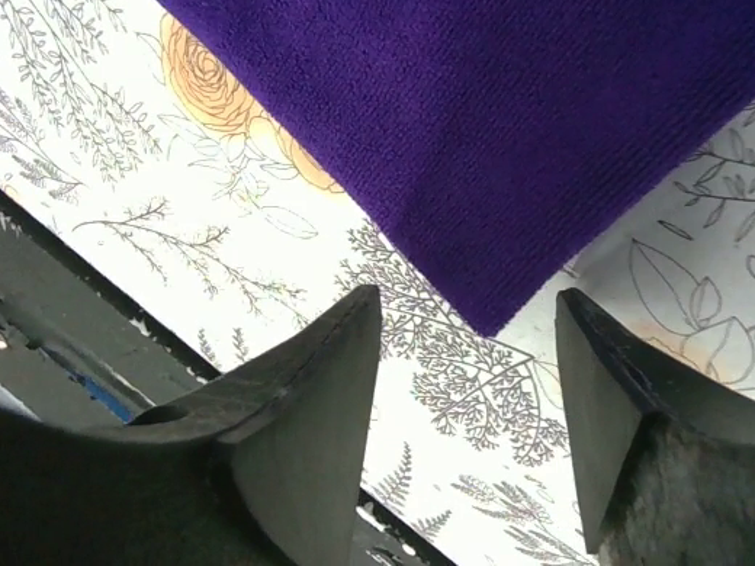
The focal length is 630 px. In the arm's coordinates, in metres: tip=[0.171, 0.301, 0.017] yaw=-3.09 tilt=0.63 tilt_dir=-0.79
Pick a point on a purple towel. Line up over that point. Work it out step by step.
Purple towel: pixel (501, 29)
Where the gripper would land: (466, 298)
Error right in the picture ≈ 0.007 m
Error up in the picture ≈ 0.062 m
Picture right, in the arm's axes = (cos(yaw), sin(yaw)) = (cos(-3.09), sin(-3.09)) = (-0.999, -0.052)
Picture up, in the arm's axes = (-sin(yaw), cos(yaw)) = (0.052, -0.999)
Move = error right * picture right + error up * picture up = 0.007 * (-0.999, -0.052) + 0.062 * (0.052, -0.999) = (-0.004, -0.062) m
Goal = tip + move = (0.171, 0.301) + (-0.004, -0.062) = (0.167, 0.239) m
Distance to move = sqrt((-0.004)^2 + (-0.062)^2) = 0.062 m
Lined up to begin with (within 0.02 m)? 0.062 >= 0.02, so no
